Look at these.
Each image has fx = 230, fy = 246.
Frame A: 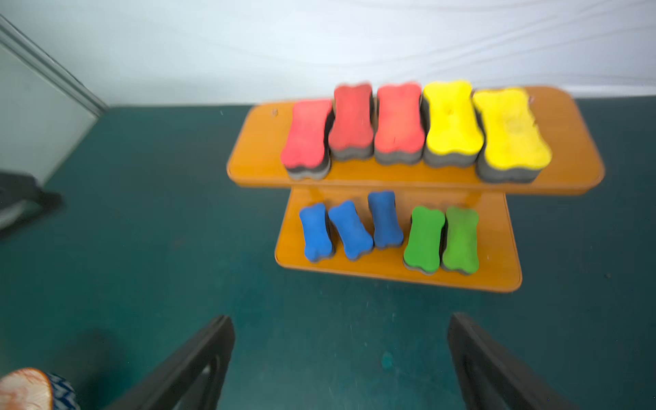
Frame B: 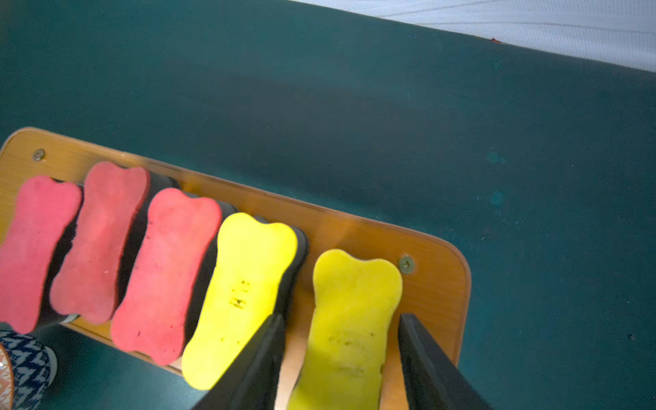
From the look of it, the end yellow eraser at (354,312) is 9cm from the camera.
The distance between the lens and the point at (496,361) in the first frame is 7cm.
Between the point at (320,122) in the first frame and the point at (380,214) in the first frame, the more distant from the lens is the point at (380,214) in the first frame.
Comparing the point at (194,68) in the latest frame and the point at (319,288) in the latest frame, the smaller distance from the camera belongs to the point at (319,288) in the latest frame.
